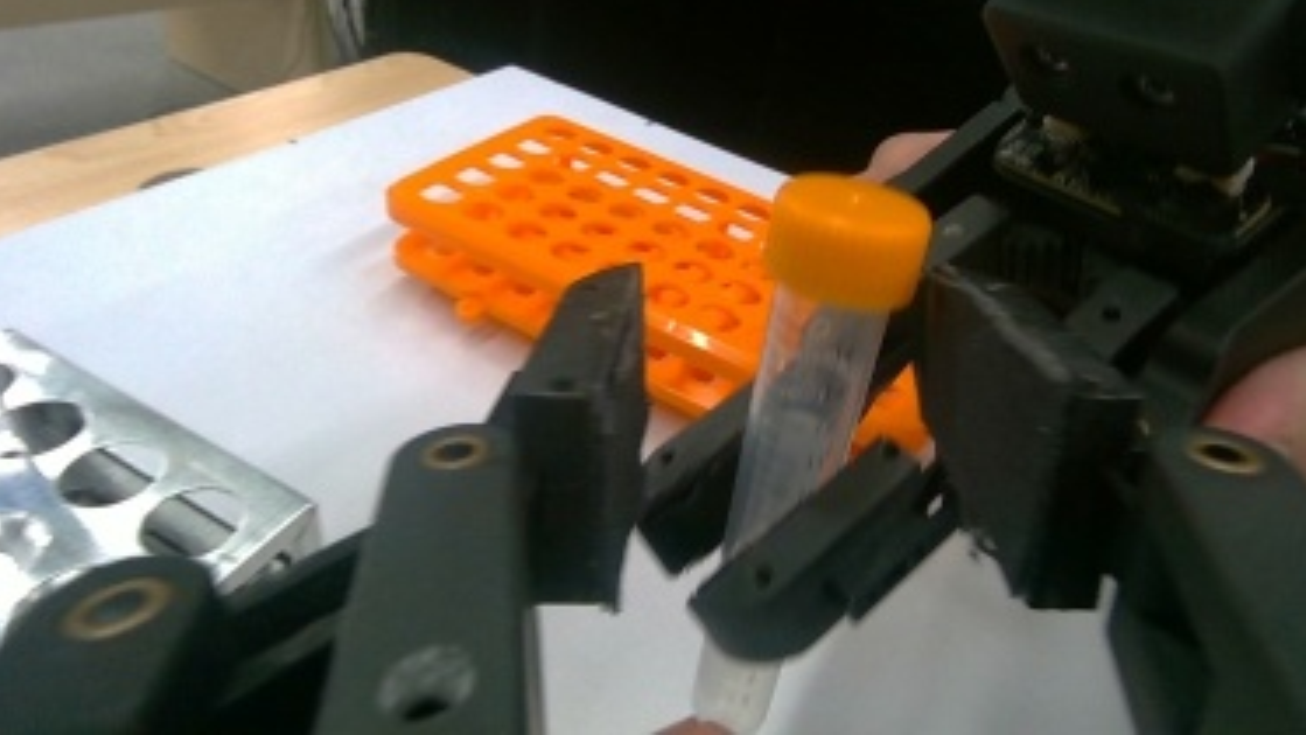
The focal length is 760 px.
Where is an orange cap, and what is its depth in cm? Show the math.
Pixel: (852, 229)
Opposite edges: (771, 225), (922, 259)
Span in the image = sqrt((922 - 771)**2 + (259 - 225)**2) = 155 px
Actual span ~ 2.0 cm
Distance = focal length * actual span / span in the image = 760 * 2.0 / 155 = 9.8 cm
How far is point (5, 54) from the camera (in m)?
1.760
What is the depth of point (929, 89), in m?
1.020
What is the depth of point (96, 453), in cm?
16.6
